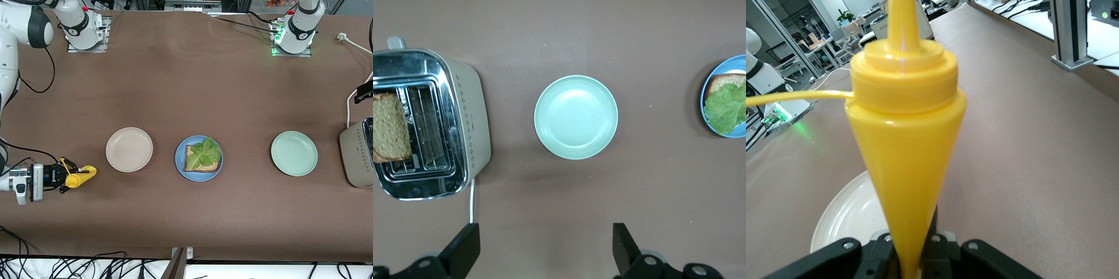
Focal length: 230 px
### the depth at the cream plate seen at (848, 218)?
The camera is 36.5 centimeters from the cream plate seen at (848, 218).

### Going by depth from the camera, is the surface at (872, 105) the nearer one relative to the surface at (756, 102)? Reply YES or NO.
YES.

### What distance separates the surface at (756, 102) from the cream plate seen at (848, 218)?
About 31.0 centimeters.

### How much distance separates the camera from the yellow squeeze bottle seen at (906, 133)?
About 6.6 centimeters from the camera.

